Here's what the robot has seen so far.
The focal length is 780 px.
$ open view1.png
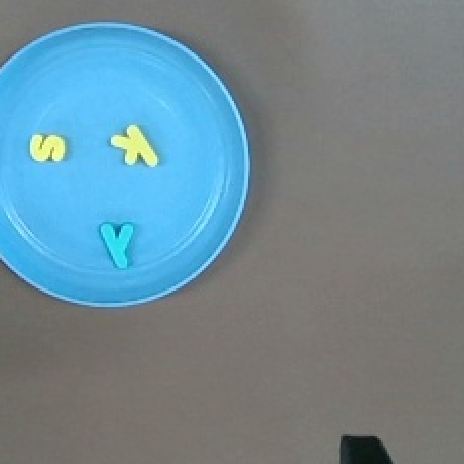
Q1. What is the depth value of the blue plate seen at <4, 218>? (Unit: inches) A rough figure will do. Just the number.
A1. 22

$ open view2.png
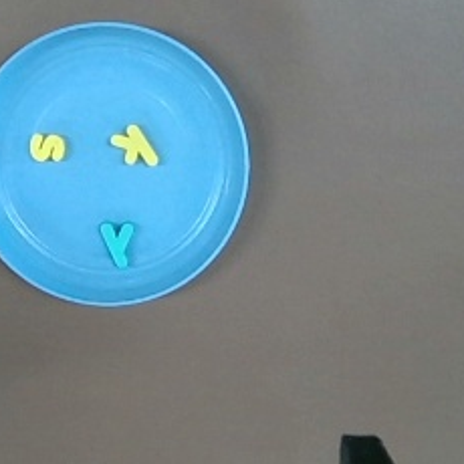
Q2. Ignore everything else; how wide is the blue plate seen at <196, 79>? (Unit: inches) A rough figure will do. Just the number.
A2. 8

